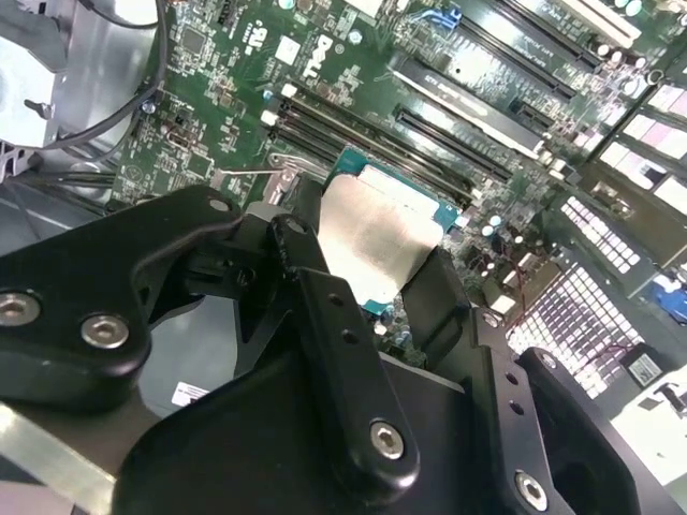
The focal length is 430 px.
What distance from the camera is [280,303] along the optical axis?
0.306 feet

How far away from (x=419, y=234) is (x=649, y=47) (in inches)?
9.01

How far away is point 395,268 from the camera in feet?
0.493

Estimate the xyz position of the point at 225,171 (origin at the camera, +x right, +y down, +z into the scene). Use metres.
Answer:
(-0.082, -0.060, 0.300)

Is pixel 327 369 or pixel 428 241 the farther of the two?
pixel 428 241

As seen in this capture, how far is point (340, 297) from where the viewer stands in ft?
0.292

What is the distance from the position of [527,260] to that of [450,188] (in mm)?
83

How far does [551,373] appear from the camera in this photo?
105 mm

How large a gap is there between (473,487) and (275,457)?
35 millimetres

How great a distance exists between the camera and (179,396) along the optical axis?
25.7cm

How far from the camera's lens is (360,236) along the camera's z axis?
5.64 inches

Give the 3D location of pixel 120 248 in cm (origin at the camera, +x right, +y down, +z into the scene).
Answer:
(-4.0, -0.1, 7.7)

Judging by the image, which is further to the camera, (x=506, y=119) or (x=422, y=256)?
(x=506, y=119)

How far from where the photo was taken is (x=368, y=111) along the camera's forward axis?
278mm

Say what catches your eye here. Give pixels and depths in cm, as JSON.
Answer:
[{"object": "cpu", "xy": [374, 240], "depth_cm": 14.4}]

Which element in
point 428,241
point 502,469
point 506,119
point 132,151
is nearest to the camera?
point 502,469

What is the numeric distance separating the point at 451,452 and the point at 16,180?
354mm

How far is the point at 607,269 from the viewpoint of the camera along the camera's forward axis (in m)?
0.241
